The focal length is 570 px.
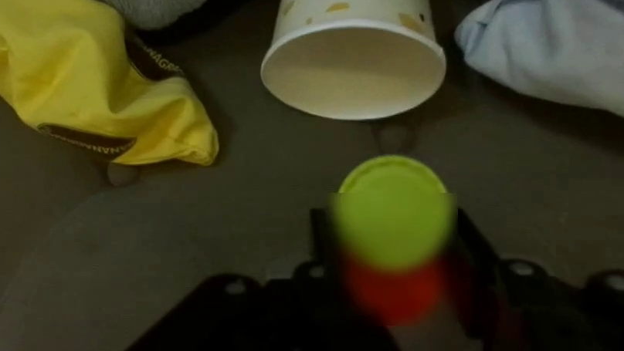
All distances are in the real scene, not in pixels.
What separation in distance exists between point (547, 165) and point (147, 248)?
0.22 m

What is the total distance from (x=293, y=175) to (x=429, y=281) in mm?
163

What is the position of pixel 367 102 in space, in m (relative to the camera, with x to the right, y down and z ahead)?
(0.031, -0.040, 0.317)

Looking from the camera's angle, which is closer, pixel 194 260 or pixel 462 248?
pixel 462 248

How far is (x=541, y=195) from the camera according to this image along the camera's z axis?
0.30 meters

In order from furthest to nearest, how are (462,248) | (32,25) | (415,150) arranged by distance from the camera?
1. (415,150)
2. (32,25)
3. (462,248)

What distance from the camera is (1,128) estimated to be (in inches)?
13.47

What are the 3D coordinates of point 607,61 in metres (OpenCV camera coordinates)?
(0.112, -0.044, 0.221)

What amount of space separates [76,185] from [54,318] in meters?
0.08

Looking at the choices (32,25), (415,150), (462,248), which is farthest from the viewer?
(415,150)

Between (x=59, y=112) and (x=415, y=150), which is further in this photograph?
(x=415, y=150)

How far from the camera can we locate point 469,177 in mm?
306

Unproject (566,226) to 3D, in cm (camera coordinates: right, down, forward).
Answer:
(12.7, 2.5, 28.9)

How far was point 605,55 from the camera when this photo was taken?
221 mm

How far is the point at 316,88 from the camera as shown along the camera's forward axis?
31.4 cm

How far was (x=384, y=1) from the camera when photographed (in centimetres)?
25.2

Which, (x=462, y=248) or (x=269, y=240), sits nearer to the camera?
(x=462, y=248)

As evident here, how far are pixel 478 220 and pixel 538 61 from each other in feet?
0.28

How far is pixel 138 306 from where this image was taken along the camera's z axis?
289 mm

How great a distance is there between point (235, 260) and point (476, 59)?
16.1 cm

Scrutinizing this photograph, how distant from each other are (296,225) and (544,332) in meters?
0.21

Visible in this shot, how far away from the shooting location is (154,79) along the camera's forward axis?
1.032ft

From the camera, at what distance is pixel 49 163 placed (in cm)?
33.5
